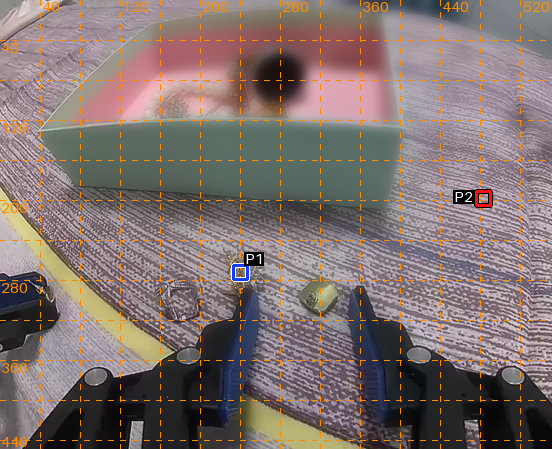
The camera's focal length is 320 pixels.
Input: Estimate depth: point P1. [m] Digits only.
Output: 0.135
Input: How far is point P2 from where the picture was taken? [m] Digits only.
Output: 0.141
